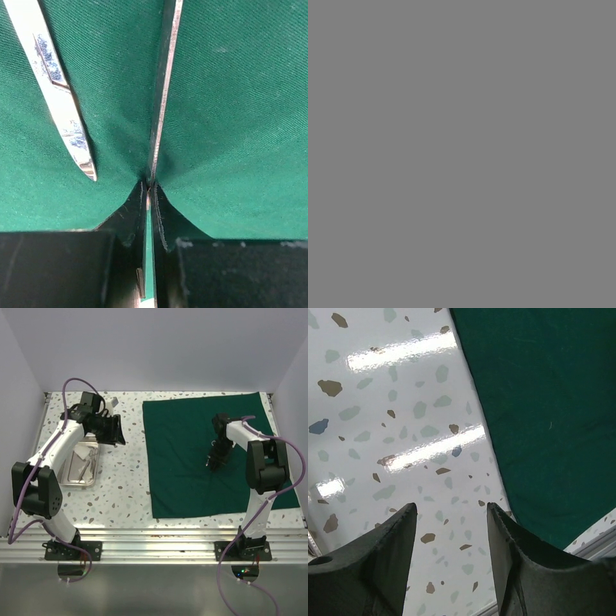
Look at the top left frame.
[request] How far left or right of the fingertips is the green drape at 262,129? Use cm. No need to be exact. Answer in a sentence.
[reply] The lateral offset of the green drape at 262,129 from the gripper fingertips is 5 cm right.
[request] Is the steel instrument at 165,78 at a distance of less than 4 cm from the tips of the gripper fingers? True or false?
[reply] False
